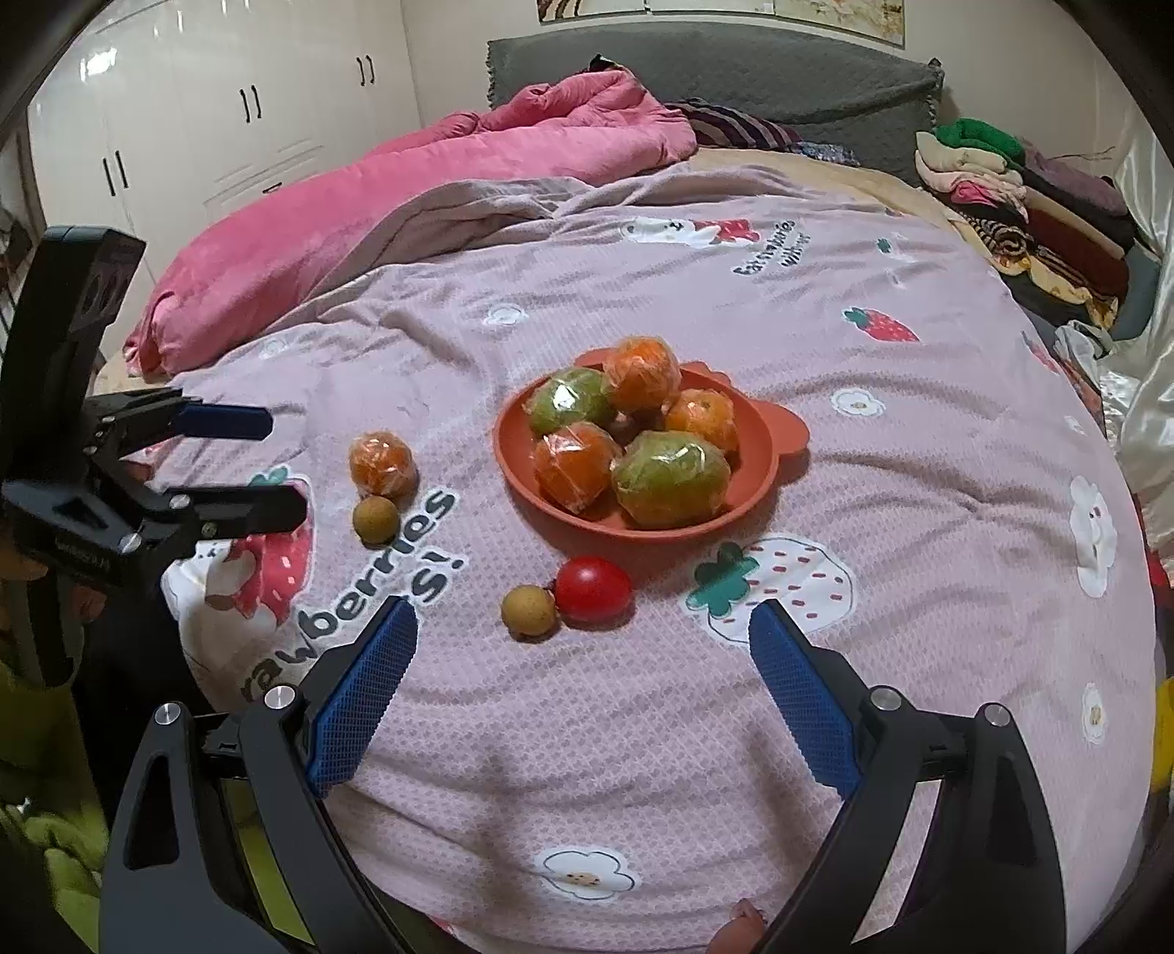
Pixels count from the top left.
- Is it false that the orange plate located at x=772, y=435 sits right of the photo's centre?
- No.
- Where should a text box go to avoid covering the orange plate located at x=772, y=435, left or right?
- Left.
